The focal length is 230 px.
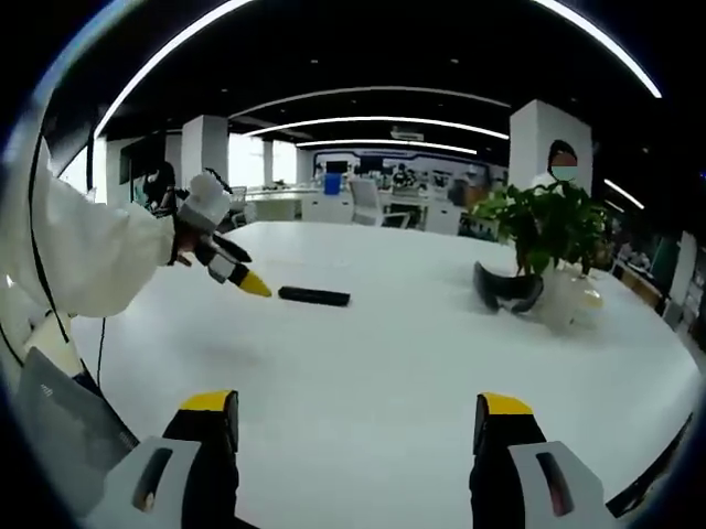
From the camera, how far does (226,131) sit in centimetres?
292.2

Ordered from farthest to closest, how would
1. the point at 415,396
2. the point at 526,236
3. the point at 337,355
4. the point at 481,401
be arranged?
the point at 526,236, the point at 337,355, the point at 415,396, the point at 481,401

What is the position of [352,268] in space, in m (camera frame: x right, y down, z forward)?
(-0.004, -0.039, 0.622)

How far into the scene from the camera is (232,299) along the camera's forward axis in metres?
0.46

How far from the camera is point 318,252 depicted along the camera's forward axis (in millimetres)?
736

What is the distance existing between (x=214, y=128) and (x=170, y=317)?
3919 millimetres

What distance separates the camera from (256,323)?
0.38 meters

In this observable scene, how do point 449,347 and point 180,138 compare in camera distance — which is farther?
point 180,138

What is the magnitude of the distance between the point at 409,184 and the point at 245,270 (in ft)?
14.74

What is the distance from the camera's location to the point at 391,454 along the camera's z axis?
0.610 ft

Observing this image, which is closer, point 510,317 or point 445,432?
point 445,432

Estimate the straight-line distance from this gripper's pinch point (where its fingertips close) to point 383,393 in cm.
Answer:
15.9

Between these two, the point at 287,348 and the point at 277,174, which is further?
the point at 277,174

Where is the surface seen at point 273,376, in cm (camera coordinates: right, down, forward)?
(-10.8, 12.5, 28.0)

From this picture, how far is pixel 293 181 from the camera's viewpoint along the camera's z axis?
188.69 inches

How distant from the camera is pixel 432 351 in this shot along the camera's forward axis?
33.1 cm

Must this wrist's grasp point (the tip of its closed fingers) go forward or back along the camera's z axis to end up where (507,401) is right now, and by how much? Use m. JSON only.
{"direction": "back", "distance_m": 0.047}

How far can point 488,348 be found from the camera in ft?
1.07

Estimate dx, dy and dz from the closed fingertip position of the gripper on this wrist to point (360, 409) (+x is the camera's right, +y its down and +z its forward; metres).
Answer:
(-0.004, 0.091, 0.113)

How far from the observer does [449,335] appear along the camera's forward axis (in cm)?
36.5

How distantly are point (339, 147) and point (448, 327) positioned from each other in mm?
5316

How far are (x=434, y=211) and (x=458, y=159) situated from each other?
300.0cm

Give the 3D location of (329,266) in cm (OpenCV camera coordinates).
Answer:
(-6.8, -4.5, 63.1)

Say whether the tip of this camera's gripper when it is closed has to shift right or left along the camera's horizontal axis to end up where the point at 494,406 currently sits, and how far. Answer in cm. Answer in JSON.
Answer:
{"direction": "right", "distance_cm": 5.2}

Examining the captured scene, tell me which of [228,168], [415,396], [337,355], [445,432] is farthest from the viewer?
[228,168]

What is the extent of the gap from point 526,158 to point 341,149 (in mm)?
3939

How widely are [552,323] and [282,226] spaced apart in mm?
1166
